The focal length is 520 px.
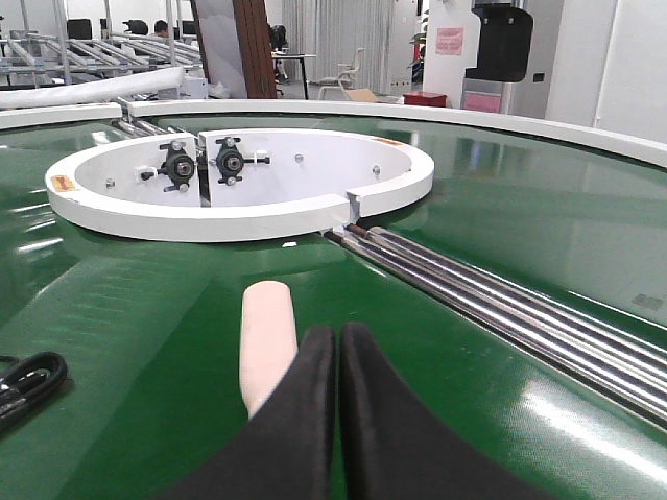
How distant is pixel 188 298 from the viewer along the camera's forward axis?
0.52m

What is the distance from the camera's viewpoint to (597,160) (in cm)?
114.0

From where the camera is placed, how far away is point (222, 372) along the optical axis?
414 mm

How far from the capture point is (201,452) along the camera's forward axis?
337 mm

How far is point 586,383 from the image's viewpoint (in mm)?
407

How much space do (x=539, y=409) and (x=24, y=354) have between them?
0.41 metres

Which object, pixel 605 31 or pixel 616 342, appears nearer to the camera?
pixel 616 342

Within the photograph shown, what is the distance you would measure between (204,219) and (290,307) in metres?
0.27

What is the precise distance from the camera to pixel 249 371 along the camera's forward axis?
0.33 meters

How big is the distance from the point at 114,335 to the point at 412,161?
61.1cm

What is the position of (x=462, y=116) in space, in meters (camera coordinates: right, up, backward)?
(0.384, 0.398, -1.530)

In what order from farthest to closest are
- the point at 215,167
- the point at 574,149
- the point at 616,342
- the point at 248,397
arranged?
the point at 574,149 → the point at 215,167 → the point at 616,342 → the point at 248,397

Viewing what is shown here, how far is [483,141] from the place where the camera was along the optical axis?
4.348 feet

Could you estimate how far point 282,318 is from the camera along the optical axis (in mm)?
383

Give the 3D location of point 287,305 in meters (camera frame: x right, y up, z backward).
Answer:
(-0.036, -0.043, -0.402)

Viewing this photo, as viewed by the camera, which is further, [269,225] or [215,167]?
[215,167]

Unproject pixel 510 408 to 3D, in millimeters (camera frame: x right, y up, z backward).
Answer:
(127, -114, -379)

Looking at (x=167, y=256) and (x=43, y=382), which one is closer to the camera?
(x=43, y=382)

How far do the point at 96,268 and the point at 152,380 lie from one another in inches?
9.01

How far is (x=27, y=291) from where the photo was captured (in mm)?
527

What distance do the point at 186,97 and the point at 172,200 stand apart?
104.4 centimetres

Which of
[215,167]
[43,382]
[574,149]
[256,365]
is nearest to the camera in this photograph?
[256,365]

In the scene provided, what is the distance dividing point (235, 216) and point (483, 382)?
14.10 inches
